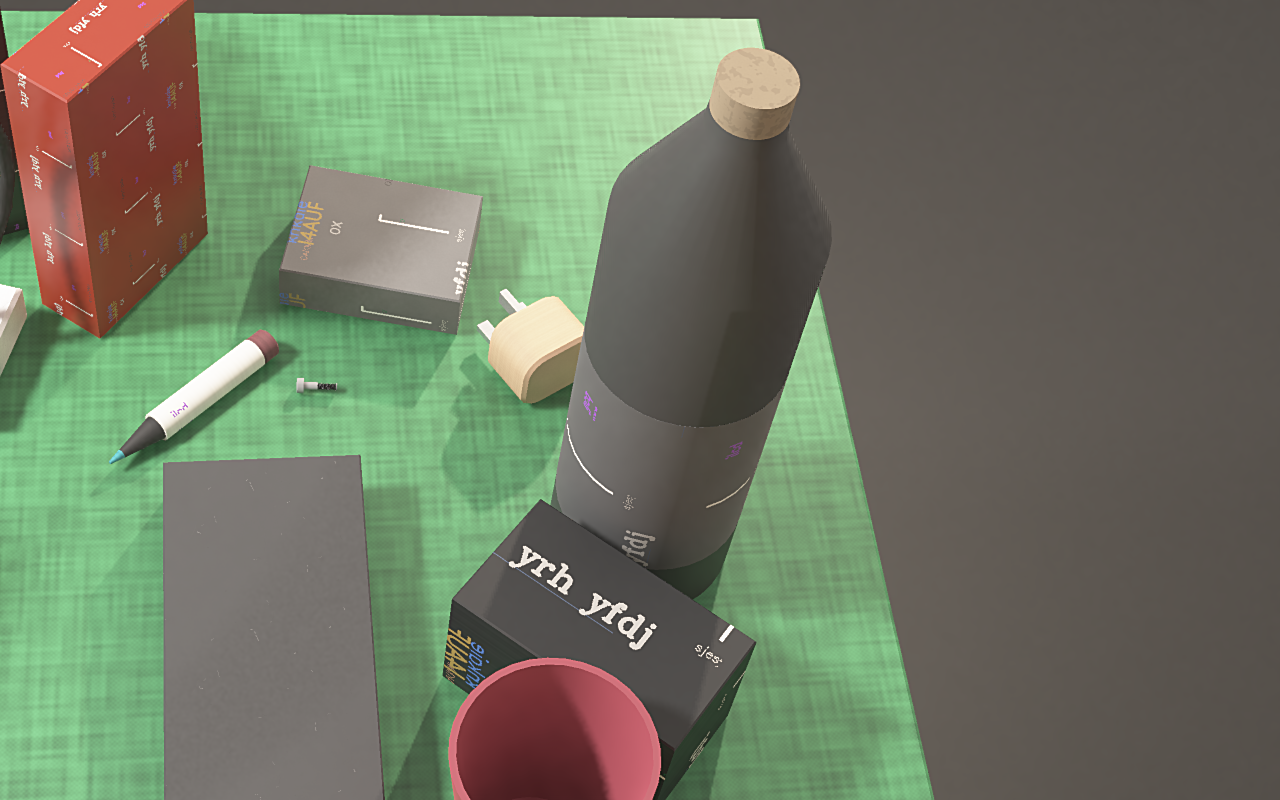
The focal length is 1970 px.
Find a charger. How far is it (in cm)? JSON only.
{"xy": [534, 346], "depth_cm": 95.9}
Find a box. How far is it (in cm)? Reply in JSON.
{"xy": [601, 627], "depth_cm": 83.5}
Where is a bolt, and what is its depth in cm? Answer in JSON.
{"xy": [313, 386], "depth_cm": 96.7}
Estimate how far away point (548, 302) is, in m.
0.975
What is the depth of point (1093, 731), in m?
1.971
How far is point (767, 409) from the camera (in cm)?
81.7
